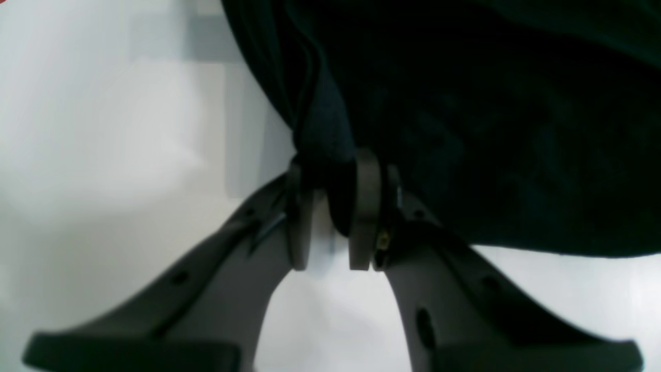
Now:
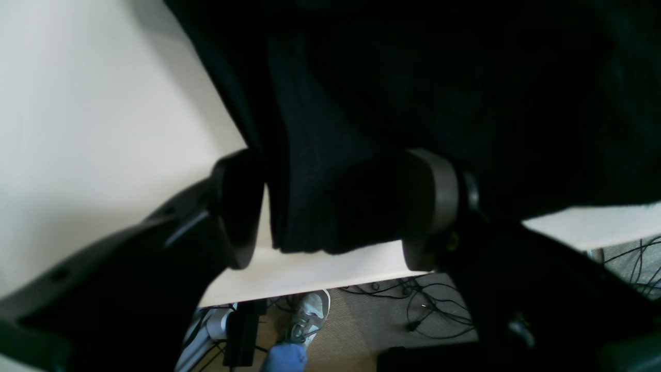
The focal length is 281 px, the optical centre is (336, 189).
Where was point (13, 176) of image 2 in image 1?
out of view
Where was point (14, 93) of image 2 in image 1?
out of view
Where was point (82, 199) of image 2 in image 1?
out of view
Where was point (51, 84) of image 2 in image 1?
out of view
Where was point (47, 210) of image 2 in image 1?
out of view
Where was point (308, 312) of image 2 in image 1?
out of view
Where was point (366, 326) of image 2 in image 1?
out of view
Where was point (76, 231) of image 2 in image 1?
out of view
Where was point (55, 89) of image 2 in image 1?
out of view
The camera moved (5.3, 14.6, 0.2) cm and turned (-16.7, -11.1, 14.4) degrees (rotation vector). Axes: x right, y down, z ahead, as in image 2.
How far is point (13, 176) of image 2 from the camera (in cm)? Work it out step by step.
In image 1: out of view, so can't triangulate
Depth: about 18.4 cm
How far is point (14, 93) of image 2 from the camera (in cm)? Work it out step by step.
In image 1: out of view, so can't triangulate
Depth: about 17.0 cm
